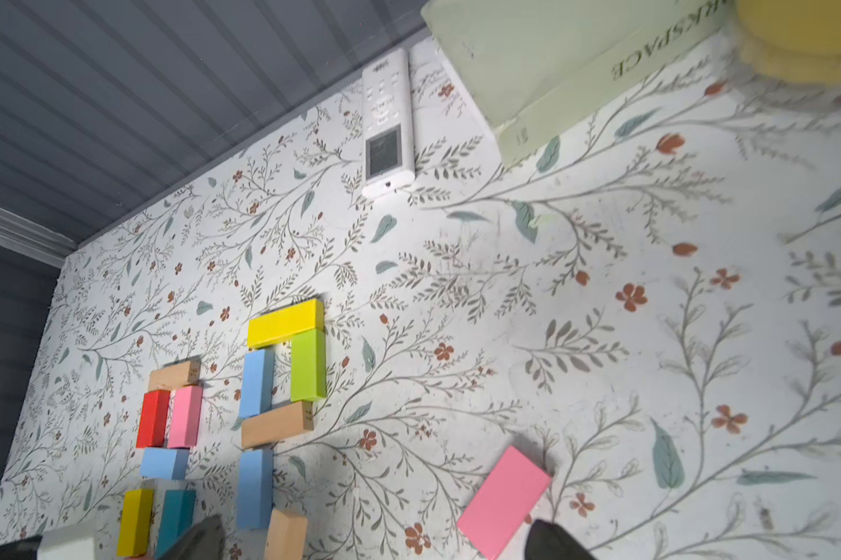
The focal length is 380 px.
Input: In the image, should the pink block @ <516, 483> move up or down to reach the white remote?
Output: Up
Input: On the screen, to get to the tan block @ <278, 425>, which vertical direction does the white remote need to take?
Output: Down
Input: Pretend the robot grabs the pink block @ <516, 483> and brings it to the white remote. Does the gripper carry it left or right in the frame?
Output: Left
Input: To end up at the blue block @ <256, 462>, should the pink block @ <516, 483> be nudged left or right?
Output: Left
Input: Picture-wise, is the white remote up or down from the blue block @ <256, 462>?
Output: Up
